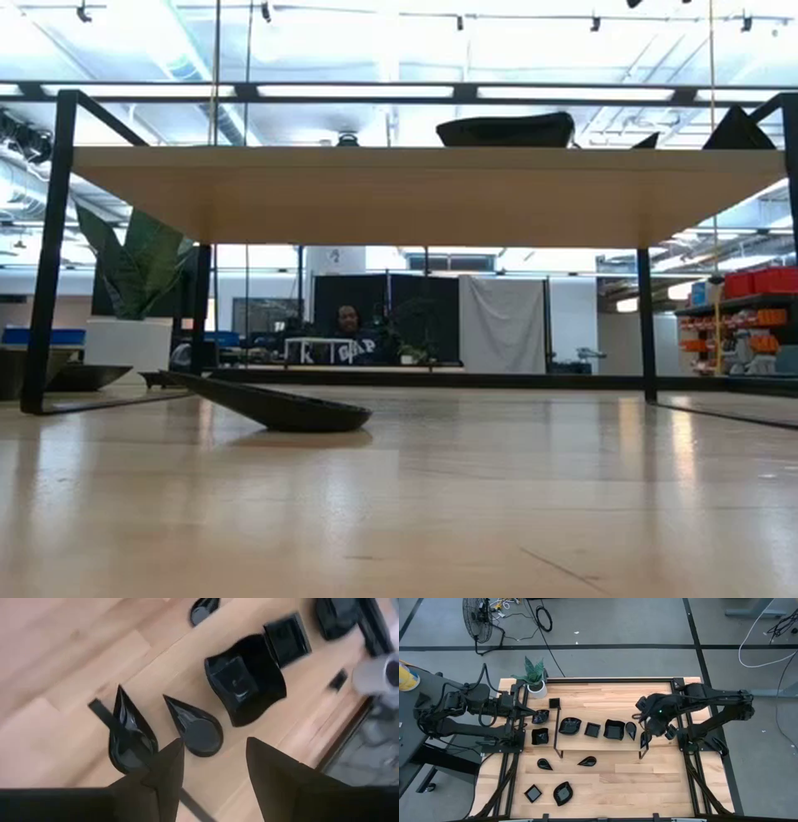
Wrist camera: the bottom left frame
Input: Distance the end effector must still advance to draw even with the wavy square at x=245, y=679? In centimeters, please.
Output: 14.1 cm.
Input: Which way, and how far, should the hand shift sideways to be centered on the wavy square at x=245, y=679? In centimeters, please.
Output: 4.6 cm to the right.
